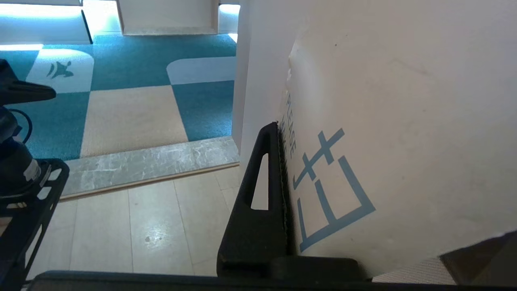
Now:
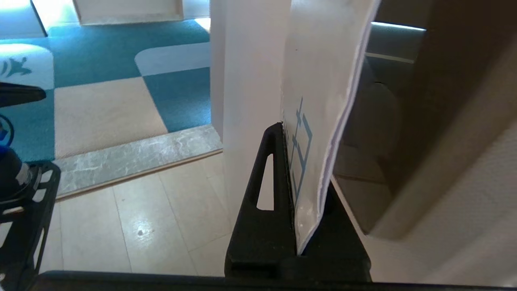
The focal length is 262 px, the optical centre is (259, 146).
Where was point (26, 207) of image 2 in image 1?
[28, 203]
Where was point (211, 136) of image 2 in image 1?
[230, 148]
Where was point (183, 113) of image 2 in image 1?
[206, 123]
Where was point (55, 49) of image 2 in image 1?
[97, 55]
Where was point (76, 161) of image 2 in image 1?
[98, 162]
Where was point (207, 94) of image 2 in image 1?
[230, 106]
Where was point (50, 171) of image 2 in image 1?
[59, 170]
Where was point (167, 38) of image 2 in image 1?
[200, 50]
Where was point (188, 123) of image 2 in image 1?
[209, 134]
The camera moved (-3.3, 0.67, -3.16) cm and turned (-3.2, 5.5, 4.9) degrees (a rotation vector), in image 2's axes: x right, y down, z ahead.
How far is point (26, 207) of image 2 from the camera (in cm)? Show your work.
Same point in image 1: (28, 203)
Lens distortion: small
Corrected for the turn = (28, 203) rotated by (3.2, -5.5, -4.9) degrees = (-11, 215)
Shift in x = -11 - 26 = -37 px
Pixels from centre = -11 - 259 = -270 px
Depth = (focal length * move right - pixels from centre * move ahead) / shift = (262 * (-3.3) - (-270) * (-3.16)) / (-37) = (-864.6 - 853.2) / (-37) = -1717.8 / (-37) = 46.4 cm
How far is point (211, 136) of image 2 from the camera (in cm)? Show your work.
Same point in image 1: (230, 148)
Lens distortion: small
Corrected for the turn = (230, 148) rotated by (3.2, -5.5, -4.9) degrees = (204, 137)
Shift in x = 204 - 211 = -7 px, too small to triangulate
Depth by eye ~ 144.5 cm
